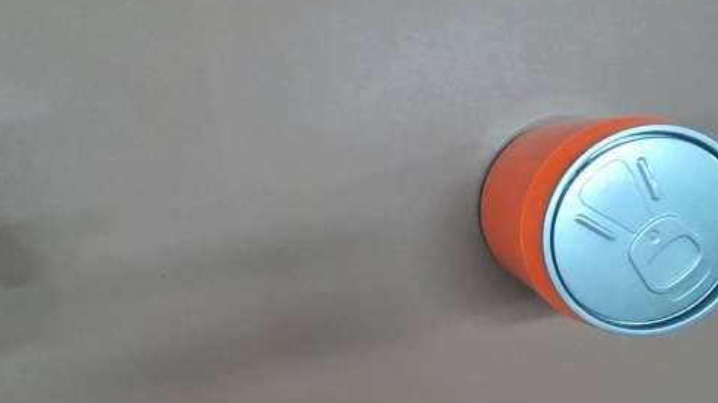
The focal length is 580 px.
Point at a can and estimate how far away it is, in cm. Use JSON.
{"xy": [622, 216], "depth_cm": 43.2}
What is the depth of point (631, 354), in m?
0.670
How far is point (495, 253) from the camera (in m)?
0.607
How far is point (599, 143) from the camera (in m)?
0.422
